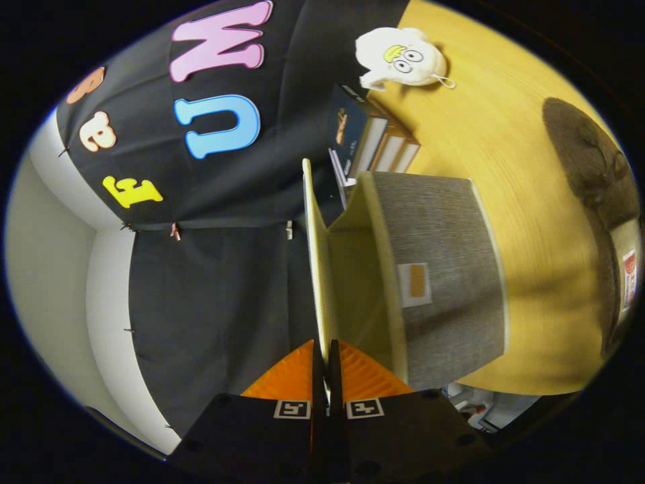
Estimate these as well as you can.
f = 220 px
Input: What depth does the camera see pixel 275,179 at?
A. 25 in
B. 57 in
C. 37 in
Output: C
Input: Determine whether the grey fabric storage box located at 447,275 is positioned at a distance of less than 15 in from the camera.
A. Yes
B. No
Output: A
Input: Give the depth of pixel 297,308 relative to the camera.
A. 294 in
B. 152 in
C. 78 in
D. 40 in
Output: D
